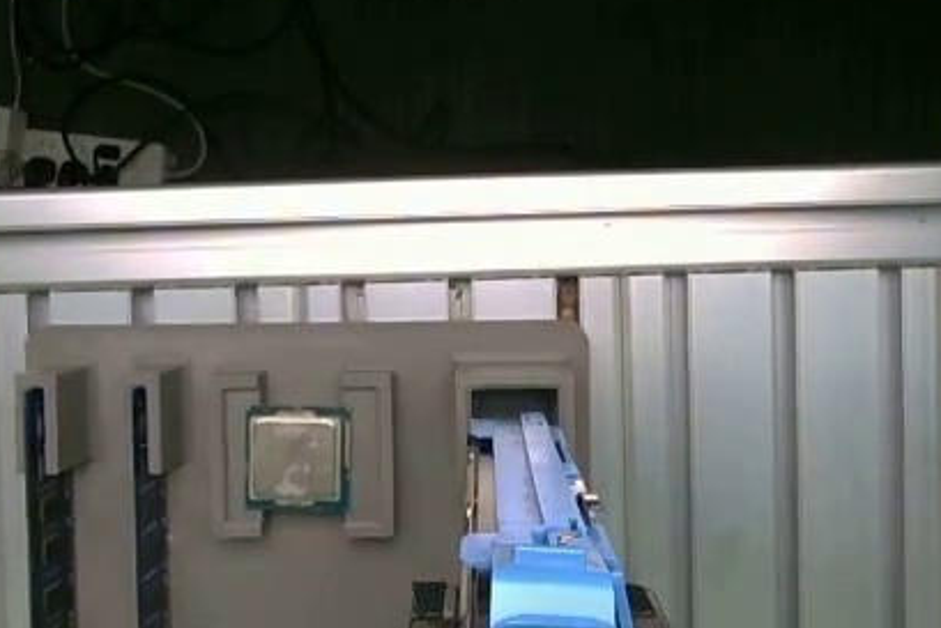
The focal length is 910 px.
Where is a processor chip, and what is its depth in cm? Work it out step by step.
Position in the image: (293, 445)
Endpoints: (296, 410), (296, 509)
Size in pixels = 509 - 410 = 99 px
Real size: about 3.5 cm
Distance from the camera = focal length * real size / size in pixels = 910 * 3.5 / 99 = 32.2 cm
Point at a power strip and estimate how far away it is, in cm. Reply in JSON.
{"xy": [17, 146], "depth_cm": 115.9}
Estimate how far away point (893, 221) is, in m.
0.336
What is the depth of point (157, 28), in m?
1.169
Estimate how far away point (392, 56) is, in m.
1.163
